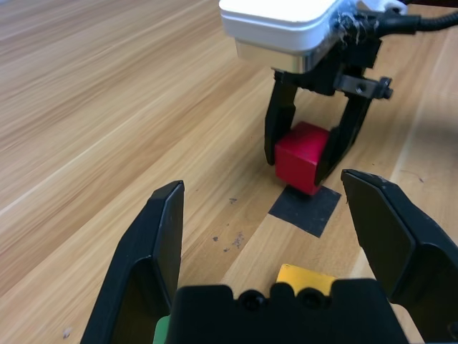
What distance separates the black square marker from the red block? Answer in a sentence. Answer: The Euclidean distance from the black square marker to the red block measures 5.6 cm.
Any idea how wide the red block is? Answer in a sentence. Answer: The estimated width of the red block is 3.8 cm.
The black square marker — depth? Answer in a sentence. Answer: The z-distance from the camera to the black square marker is 25.7 cm.
